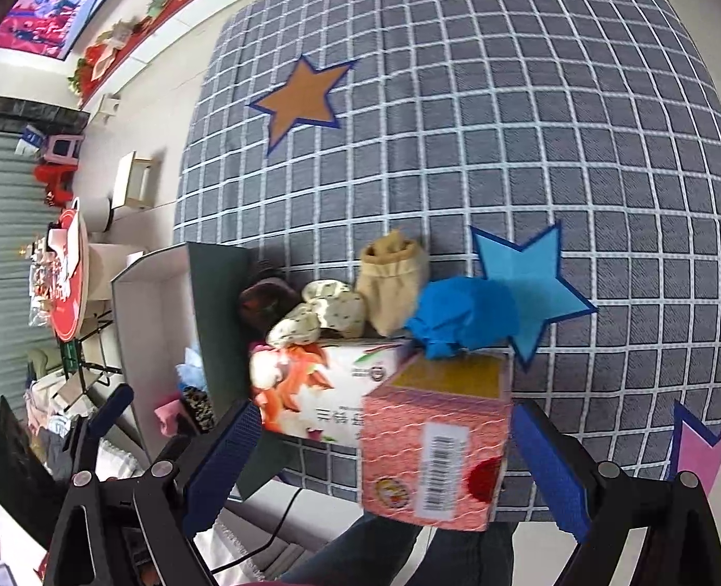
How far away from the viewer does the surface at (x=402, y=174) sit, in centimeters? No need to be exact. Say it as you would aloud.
Thirty centimetres.
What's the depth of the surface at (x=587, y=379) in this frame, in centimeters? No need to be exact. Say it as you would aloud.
Twenty-three centimetres.
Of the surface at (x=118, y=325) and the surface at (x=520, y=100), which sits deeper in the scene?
The surface at (x=118, y=325).
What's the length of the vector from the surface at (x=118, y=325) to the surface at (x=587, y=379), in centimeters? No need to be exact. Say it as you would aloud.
Fifty-seven centimetres.
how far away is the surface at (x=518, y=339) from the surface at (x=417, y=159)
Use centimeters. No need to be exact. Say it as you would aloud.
Twenty centimetres.
